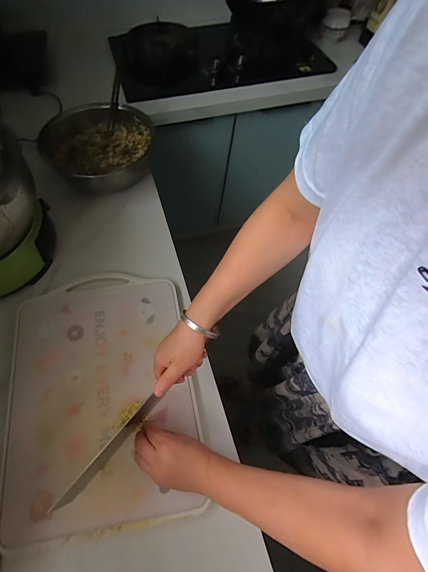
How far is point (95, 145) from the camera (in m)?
0.707
